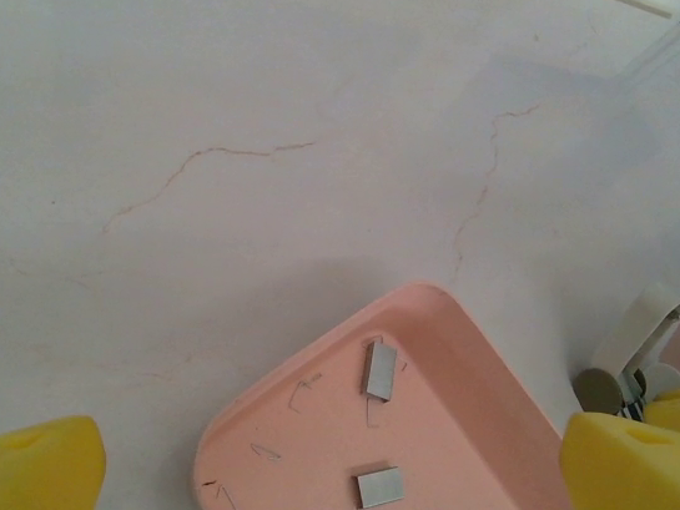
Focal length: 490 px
Prompt: If you stretched a string from the shallow salmon-pink rectangular tray seen at x=473, y=370 straight to the spot at pixel x=593, y=268, how long would it be?
Response: approximately 17.5 centimetres

Prompt: the depth at the shallow salmon-pink rectangular tray seen at x=473, y=370?
Response: approximately 22.0 centimetres

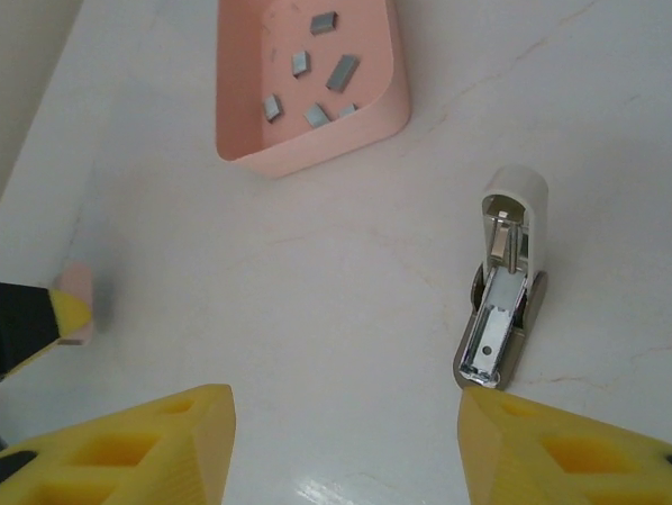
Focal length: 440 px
Prompt: If you stretched a string from the stapler seen at x=504, y=299 straight to the staples seen at x=343, y=72, how long would it be?
Response: approximately 19.1 centimetres

Prompt: the depth at the salmon-pink tray seen at x=321, y=150?
Response: approximately 27.7 centimetres

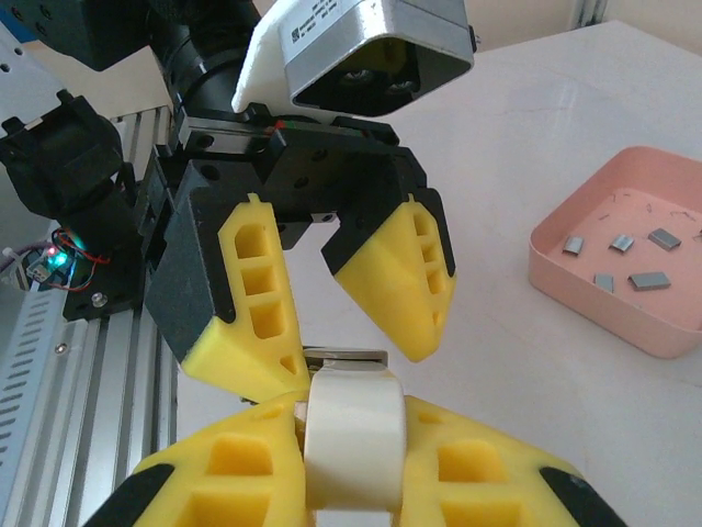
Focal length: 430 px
Prompt: If you stretched a string from the staples seen at x=649, y=280 straight to the stapler seen at x=353, y=435, how long would it be?
Response: approximately 35.4 centimetres

Prompt: the depth at the spot at pixel x=321, y=401?
Response: approximately 7.0 centimetres

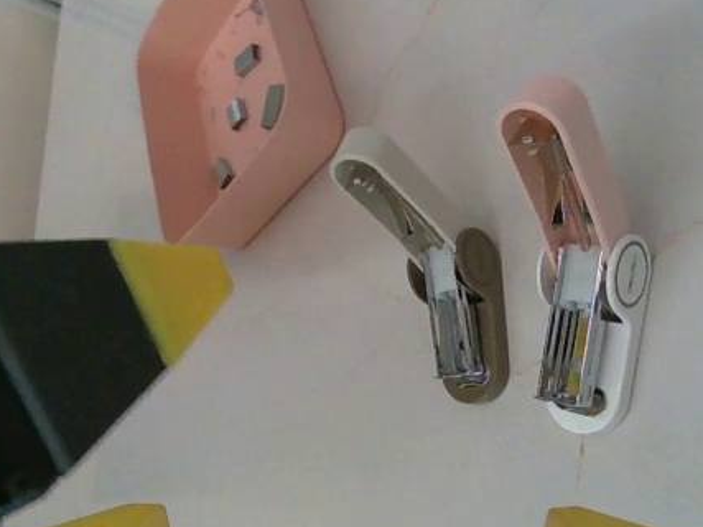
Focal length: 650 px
Prompt: If you stretched a string from the spot at pixel x=104, y=172 straight to the spot at pixel x=702, y=214, how long would it be?
Response: approximately 52.6 centimetres

Prompt: the depth at the tray seen at x=303, y=94?
Response: approximately 32.1 centimetres

